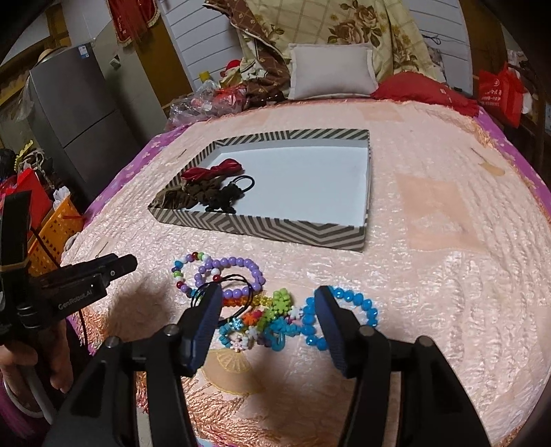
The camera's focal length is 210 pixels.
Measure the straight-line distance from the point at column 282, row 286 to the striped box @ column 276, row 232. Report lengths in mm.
58
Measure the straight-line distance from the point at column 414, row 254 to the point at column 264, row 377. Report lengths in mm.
180
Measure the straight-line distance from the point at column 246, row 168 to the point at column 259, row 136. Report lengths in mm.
80
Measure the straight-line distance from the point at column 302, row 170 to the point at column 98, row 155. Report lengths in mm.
1442
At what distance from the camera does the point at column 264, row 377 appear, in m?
0.142
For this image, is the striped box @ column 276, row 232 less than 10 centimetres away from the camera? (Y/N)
N
